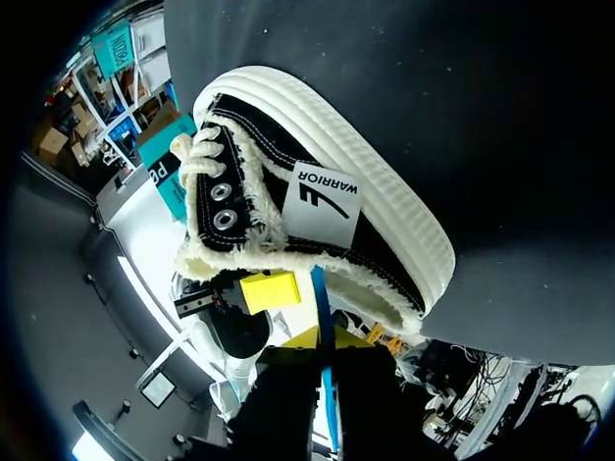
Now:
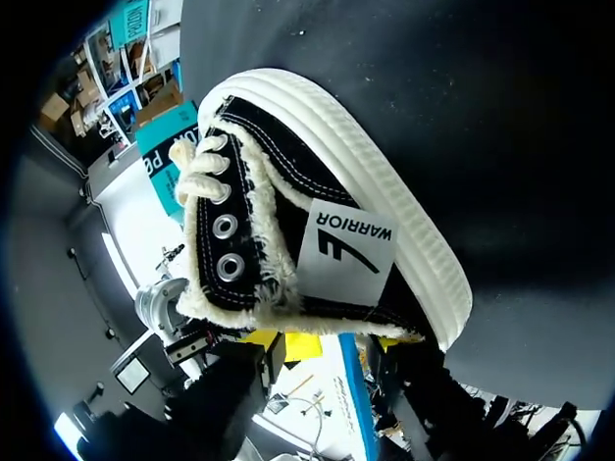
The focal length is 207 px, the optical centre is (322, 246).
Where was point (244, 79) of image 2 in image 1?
[229, 78]
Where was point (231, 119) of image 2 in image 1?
[222, 113]
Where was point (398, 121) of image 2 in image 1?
[356, 90]
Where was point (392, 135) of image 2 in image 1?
[355, 104]
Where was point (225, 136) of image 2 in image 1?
[218, 128]
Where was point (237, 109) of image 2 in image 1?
[226, 104]
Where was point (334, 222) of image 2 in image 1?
[312, 178]
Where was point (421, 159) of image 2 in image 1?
[381, 118]
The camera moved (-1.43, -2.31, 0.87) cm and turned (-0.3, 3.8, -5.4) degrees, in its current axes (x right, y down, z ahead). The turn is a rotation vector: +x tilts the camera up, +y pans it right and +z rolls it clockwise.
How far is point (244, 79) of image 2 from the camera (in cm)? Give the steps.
Match in image 1: (229, 78)
Lens distortion: too large to triangulate
Estimated depth: about 8.9 cm
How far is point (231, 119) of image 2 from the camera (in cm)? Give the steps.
Match in image 1: (222, 113)
Lens distortion: too large to triangulate
Estimated depth: about 9.2 cm
